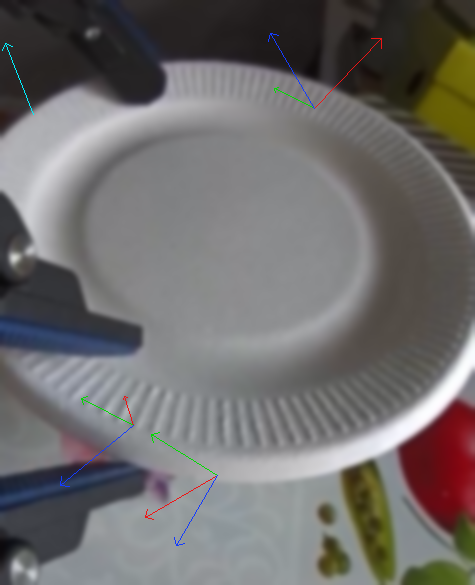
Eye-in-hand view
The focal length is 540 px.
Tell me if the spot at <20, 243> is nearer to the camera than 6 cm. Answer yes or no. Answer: no
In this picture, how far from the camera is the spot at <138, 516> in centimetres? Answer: 14.4 cm
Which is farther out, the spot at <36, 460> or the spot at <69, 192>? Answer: the spot at <69, 192>
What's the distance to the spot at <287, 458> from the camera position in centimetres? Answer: 11.9 cm
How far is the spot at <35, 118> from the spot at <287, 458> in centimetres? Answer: 14.9 cm
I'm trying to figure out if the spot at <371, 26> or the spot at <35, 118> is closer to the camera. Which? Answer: the spot at <35, 118>
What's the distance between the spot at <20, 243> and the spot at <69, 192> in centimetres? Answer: 10.5 cm
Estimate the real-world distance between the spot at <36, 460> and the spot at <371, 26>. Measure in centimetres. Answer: 77.8 cm
